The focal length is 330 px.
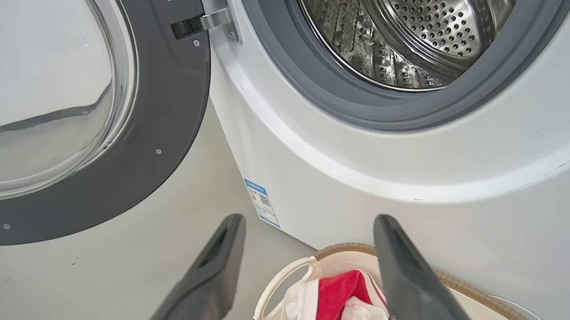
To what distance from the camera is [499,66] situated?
241 mm

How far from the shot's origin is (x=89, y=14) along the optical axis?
0.37m

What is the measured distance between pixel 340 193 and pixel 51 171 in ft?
1.26

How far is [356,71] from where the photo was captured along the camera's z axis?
1.544 feet

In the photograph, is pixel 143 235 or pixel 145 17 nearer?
pixel 145 17

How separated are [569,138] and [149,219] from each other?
0.85 m

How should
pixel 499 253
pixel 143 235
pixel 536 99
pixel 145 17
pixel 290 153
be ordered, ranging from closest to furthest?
pixel 536 99 → pixel 499 253 → pixel 145 17 → pixel 290 153 → pixel 143 235

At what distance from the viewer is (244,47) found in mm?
471

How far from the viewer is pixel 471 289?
1.158 feet

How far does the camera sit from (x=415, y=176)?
360 mm

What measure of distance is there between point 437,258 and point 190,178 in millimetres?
737

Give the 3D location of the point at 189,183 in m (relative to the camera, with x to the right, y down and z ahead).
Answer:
(-0.275, 0.067, 0.936)

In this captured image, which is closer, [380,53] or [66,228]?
[66,228]

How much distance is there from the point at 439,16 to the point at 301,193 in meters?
0.42

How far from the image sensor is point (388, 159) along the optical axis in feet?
1.25

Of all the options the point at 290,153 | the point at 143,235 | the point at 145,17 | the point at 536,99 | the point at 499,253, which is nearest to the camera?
the point at 536,99

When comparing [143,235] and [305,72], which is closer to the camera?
[305,72]

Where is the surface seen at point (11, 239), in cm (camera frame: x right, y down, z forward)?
(-35.9, 10.5, 42.3)

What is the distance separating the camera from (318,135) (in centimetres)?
45.1

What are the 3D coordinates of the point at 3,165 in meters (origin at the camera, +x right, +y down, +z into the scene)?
(-0.343, 0.007, 0.395)

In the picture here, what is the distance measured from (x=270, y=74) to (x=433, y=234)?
0.30 metres

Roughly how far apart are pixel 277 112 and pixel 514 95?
0.31m

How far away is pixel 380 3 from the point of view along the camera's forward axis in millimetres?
621
